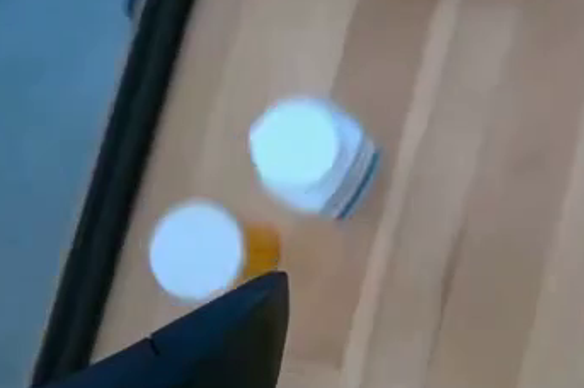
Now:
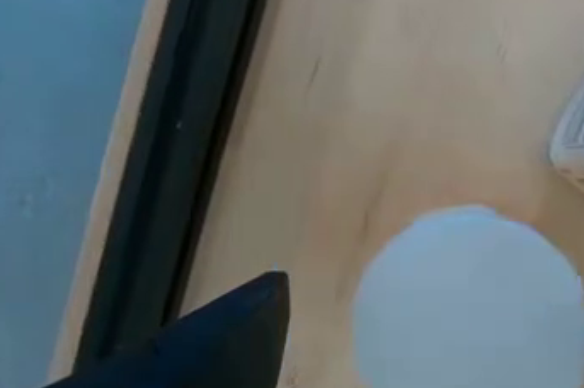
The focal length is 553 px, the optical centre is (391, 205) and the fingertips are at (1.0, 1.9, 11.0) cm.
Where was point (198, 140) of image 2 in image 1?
[122, 185]
